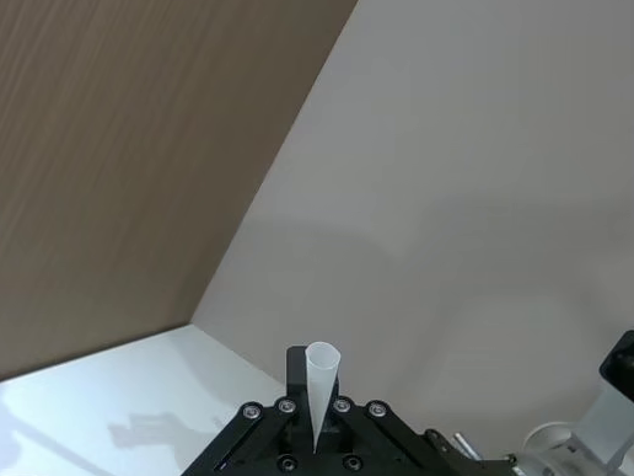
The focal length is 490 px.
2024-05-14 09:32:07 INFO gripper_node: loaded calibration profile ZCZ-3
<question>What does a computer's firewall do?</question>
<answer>Filters network traffic</answer>
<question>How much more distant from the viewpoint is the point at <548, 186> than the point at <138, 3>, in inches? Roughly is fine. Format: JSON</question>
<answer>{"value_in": 13}</answer>
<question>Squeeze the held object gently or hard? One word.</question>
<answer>Gently</answer>
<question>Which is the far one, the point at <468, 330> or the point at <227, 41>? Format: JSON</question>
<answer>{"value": "point at <468, 330>"}</answer>
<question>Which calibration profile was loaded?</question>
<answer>The calibration profile loaded was ZCZ-3.</answer>
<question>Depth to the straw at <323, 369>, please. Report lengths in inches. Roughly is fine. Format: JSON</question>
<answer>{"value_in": 6}</answer>
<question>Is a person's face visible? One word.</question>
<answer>No</answer>
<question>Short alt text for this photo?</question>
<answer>A black gripper holds a slim white object near a wood-grain panel and a plain grey wall.</answer>
